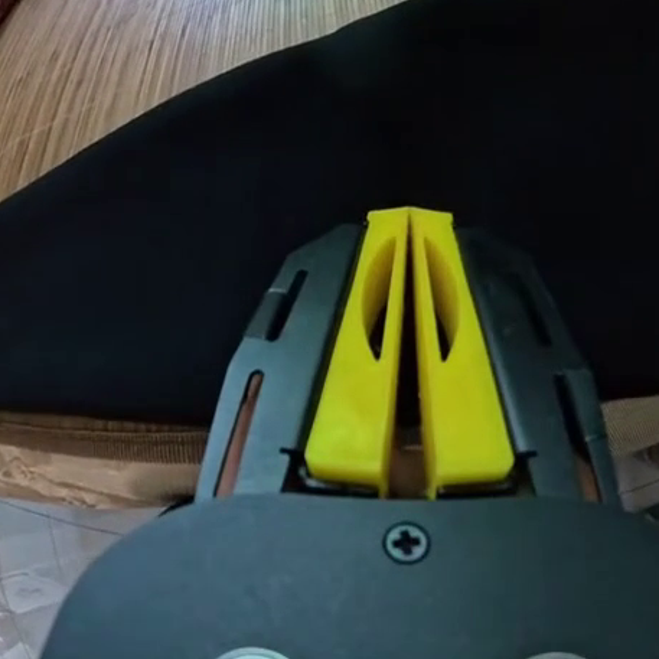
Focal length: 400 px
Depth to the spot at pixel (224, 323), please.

Close to 6.6 in.

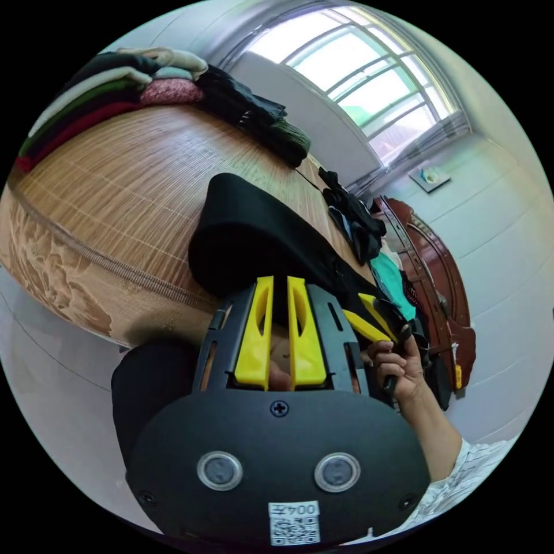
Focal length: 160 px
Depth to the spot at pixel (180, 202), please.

Close to 8.0 in.

